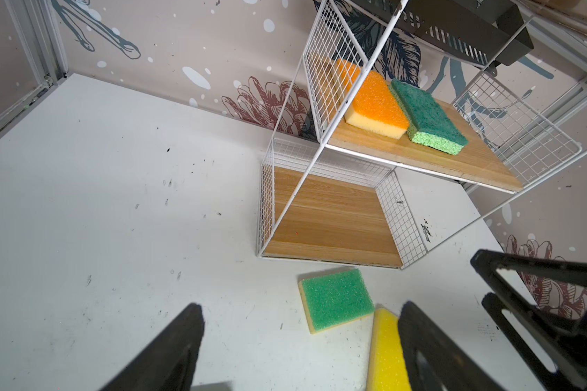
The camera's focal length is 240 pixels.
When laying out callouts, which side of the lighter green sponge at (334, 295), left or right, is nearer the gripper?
left
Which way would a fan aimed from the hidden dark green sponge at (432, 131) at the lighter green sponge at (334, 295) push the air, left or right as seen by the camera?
left
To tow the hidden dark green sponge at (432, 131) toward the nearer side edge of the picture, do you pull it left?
no
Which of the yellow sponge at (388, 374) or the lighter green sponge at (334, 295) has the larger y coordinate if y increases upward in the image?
the lighter green sponge
